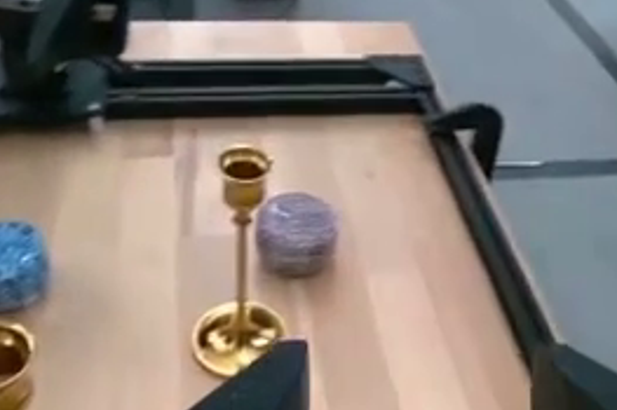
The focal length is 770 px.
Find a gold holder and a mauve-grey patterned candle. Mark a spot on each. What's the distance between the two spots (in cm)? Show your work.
Gold holder: pixel (238, 331), depth: about 52.5 cm
Mauve-grey patterned candle: pixel (296, 216), depth: about 57.4 cm
Difference across the image: about 8.9 cm
Depth difference = 57.4 - 52.5 = 4.9 cm
Distance = sqrt(difference across the image^2 + depth difference^2) = sqrt(8.9^2 + 4.9^2) = 10.2 cm
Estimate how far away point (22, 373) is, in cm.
28.1
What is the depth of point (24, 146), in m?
0.668
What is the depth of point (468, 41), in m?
2.678
